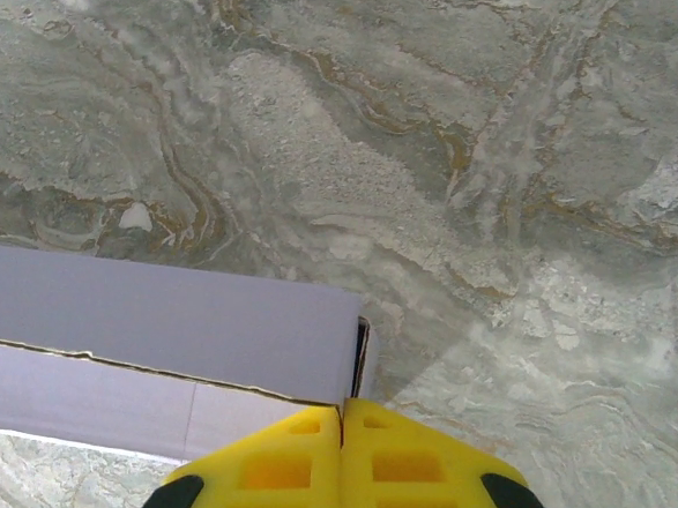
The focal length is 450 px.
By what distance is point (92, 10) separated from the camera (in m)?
0.316

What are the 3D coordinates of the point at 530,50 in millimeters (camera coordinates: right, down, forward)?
(118, -126, 278)

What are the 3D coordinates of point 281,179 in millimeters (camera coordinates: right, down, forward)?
(-35, -45, 273)

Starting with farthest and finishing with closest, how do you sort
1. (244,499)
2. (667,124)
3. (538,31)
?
1. (538,31)
2. (667,124)
3. (244,499)

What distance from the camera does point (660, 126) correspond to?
0.259 m

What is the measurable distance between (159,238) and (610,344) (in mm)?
260

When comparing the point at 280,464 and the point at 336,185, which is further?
the point at 336,185

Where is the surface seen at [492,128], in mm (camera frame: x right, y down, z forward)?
(91, -75, 268)

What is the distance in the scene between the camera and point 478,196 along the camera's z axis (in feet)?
0.852

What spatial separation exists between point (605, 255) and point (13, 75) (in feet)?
1.307

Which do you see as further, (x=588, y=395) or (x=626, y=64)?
(x=626, y=64)

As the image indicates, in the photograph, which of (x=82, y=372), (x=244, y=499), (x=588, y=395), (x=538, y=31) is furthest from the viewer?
(x=538, y=31)

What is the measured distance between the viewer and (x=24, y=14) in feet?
1.054

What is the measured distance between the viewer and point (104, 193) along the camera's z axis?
28.3 centimetres

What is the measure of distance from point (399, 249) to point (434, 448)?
0.190m

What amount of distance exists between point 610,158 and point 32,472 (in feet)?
1.217

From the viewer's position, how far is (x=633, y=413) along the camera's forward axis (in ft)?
0.743

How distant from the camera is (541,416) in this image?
0.756ft

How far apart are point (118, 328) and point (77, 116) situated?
26.1 centimetres

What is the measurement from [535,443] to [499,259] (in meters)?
0.097

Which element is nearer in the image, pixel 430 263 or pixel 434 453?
pixel 434 453

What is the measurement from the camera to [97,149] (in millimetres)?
290

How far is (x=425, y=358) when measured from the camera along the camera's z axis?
242 mm
